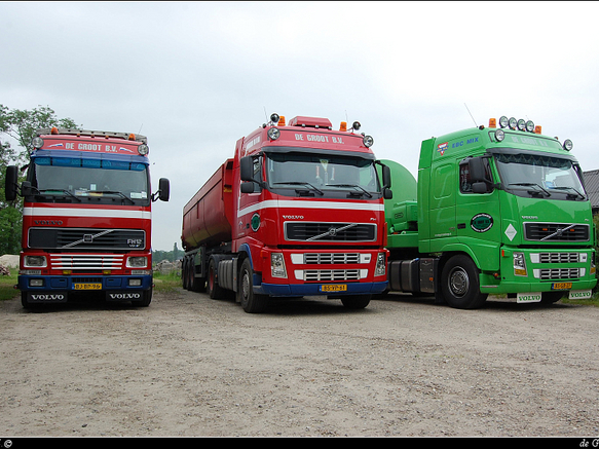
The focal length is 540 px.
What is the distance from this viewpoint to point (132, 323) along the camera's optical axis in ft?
31.1

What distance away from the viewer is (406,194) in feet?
48.5

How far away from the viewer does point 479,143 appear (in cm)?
1122

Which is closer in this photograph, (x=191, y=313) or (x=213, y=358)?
(x=213, y=358)

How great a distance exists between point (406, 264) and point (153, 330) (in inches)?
276

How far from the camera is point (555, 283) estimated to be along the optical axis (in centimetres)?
1079

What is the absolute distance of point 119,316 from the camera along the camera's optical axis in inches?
411

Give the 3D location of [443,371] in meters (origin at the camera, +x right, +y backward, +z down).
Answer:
(1.49, -5.57, 1.52)

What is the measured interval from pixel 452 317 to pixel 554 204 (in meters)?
3.25

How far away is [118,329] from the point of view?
28.6 ft

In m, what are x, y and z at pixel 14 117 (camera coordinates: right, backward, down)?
(-21.49, -40.97, -8.07)

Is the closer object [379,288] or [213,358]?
[213,358]

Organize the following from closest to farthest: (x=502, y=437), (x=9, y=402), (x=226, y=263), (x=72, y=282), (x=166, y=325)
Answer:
(x=502, y=437) → (x=9, y=402) → (x=166, y=325) → (x=72, y=282) → (x=226, y=263)

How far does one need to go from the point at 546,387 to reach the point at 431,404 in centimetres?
128

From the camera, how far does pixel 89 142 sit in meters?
11.7

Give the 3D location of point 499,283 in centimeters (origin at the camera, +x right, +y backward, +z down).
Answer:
(393, -1051, 115)

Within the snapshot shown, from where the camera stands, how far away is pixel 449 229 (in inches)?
465

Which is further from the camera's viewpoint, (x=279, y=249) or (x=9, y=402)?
(x=279, y=249)

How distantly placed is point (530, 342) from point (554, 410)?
331 cm

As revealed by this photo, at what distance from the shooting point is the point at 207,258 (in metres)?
16.7

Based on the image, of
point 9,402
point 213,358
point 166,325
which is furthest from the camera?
point 166,325

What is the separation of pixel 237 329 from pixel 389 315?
3.30 meters

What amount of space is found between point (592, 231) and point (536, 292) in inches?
77.3
